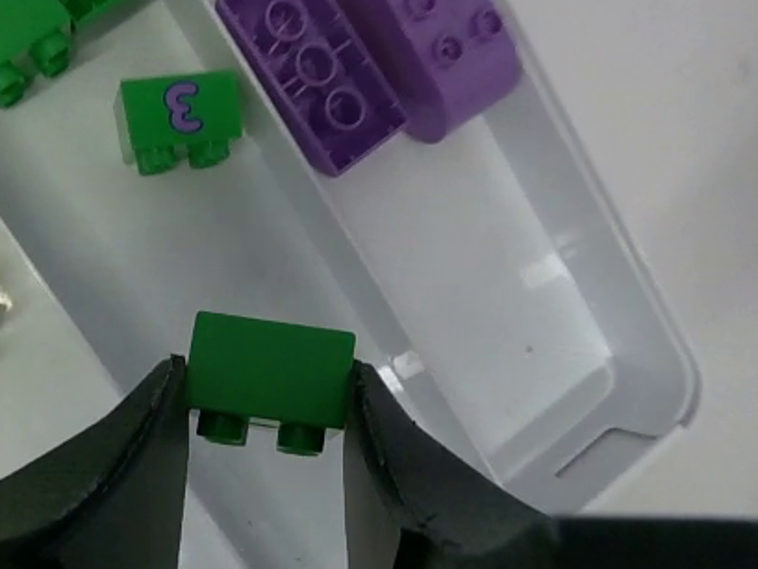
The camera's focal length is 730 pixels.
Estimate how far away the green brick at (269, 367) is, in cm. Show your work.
True size ≈ 2.0 cm
Endpoints: (261, 426), (276, 323)
Size in pixels = sqrt((276 - 261)^2 + (426 - 323)^2) = 104 px
Depth = focal length * true size / size in pixels = 730 * 2.0 / 104 = 14.0 cm
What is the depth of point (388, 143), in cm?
25.3
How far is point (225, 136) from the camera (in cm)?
20.4
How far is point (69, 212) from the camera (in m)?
0.223
